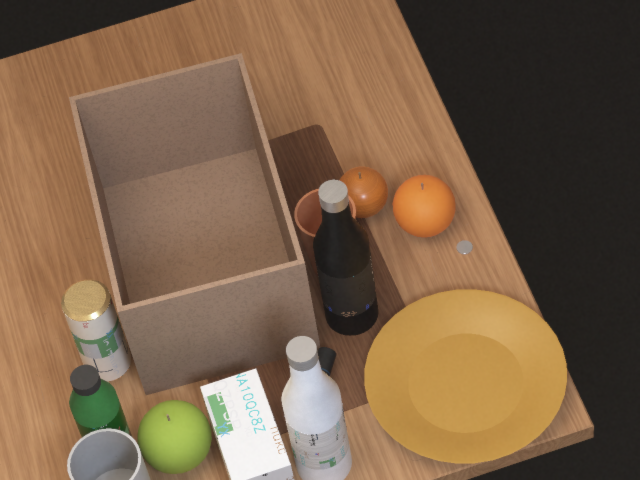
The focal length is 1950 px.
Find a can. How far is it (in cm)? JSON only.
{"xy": [96, 328], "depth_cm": 207.5}
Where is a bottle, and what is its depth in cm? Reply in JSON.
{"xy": [344, 264], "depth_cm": 205.5}
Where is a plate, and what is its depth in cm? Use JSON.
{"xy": [465, 376], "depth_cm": 212.0}
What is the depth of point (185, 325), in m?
2.061
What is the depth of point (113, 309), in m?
2.086
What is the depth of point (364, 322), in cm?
215.4
